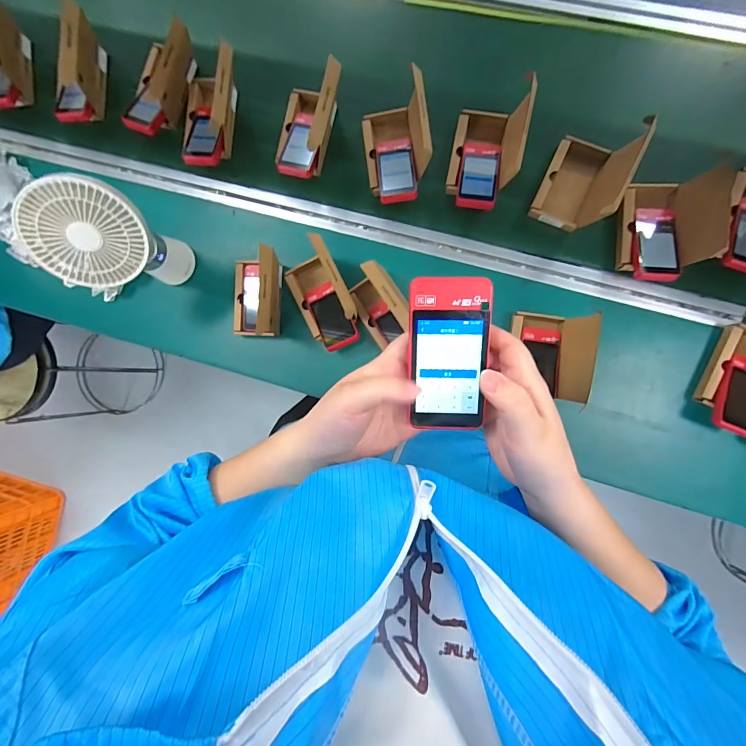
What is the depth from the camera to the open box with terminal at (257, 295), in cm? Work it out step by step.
Opposite edges: (260, 243), (257, 336)
Physical size across the line of sight ≈ 15.8 cm
Apparent size = sqrt((260 - 257)^2 + (336 - 243)^2) = 93 px
Focal length ≈ 380 px
Depth = focal length * physical size / apparent size = 380 * 15.8 / 93 = 64.6 cm
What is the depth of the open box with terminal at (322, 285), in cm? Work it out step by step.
Opposite edges: (308, 234), (359, 338)
Physical size across the line of sight ≈ 19.2 cm
Apparent size = sqrt((359 - 308)^2 + (338 - 234)^2) = 116 px
Depth = focal length * physical size / apparent size = 380 * 19.2 / 116 = 62.9 cm
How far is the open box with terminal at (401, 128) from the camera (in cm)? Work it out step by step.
Opposite edges: (412, 63), (383, 203)
Physical size across the line of sight ≈ 24.5 cm
Apparent size = sqrt((412 - 383)^2 + (203 - 63)^2) = 143 px
Depth = focal length * physical size / apparent size = 380 * 24.5 / 143 = 65.1 cm
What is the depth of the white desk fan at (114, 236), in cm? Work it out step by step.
Opposite edges: (30, 181), (180, 285)
Physical size across the line of sight ≈ 28.7 cm
Apparent size = sqrt((180 - 30)^2 + (285 - 181)^2) = 183 px
Depth = focal length * physical size / apparent size = 380 * 28.7 / 183 = 59.6 cm
